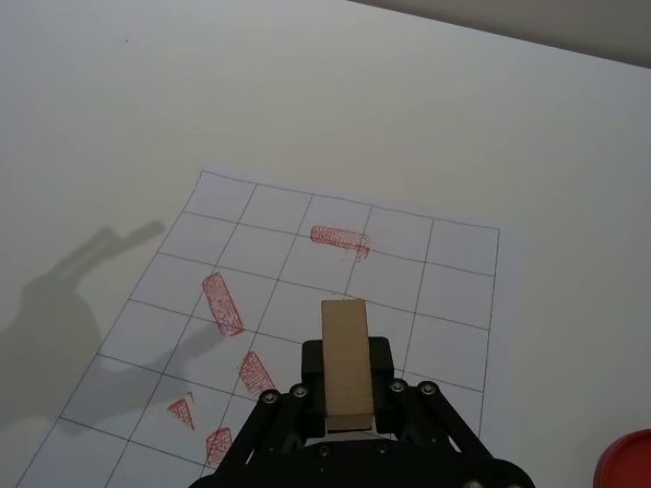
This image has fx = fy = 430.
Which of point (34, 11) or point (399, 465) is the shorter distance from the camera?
Point (399, 465) is nearer.
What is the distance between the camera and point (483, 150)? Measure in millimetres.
About 297 mm.
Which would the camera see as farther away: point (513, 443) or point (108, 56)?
Point (108, 56), I'd say.
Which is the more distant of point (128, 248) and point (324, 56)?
Point (324, 56) sits farther back.
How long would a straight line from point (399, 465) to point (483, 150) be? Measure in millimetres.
The distance is about 238 mm.
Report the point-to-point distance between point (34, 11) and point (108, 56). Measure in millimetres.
I'd say 116 mm.
